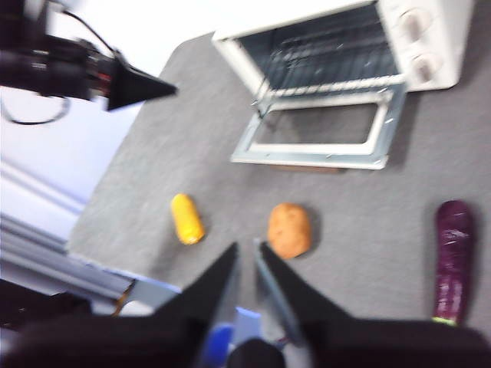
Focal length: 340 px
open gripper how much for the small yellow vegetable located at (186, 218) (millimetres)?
50
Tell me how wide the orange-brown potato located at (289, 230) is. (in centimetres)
6.8
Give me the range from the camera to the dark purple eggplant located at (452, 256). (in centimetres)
38.5
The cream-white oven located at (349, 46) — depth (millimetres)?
637
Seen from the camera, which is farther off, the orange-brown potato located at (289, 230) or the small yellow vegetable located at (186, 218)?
small yellow vegetable
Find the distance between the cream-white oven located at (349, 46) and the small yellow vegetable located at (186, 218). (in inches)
17.4
